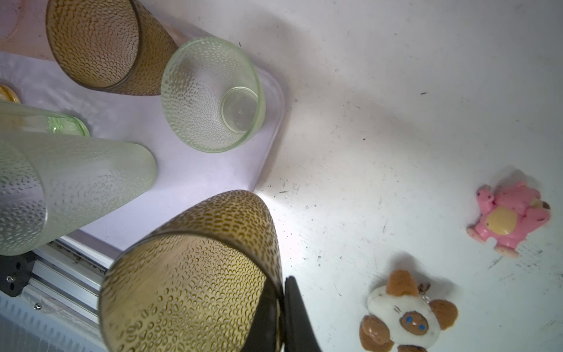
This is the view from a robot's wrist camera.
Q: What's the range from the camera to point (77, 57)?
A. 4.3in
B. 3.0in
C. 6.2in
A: C
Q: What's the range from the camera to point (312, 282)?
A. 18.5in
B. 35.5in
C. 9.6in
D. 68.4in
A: C
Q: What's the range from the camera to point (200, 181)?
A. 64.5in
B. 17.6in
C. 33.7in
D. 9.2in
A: D
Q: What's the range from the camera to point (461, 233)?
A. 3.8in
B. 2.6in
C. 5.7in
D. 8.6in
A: D
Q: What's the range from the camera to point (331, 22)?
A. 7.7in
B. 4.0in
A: A
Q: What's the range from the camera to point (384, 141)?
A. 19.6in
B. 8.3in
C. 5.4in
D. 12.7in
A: B
